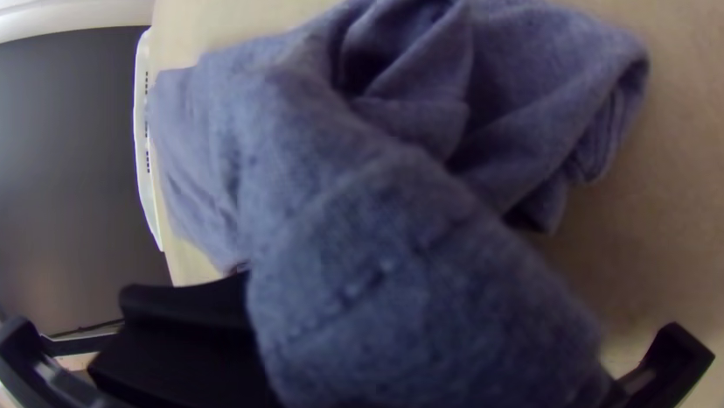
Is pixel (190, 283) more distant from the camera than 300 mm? yes
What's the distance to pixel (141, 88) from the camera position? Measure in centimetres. 73.1 cm
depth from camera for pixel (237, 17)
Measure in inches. 6.2 in
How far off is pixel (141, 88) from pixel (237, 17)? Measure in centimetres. 89.0 cm
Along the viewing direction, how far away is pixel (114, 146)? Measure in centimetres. 109.1 cm
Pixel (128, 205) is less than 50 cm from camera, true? no
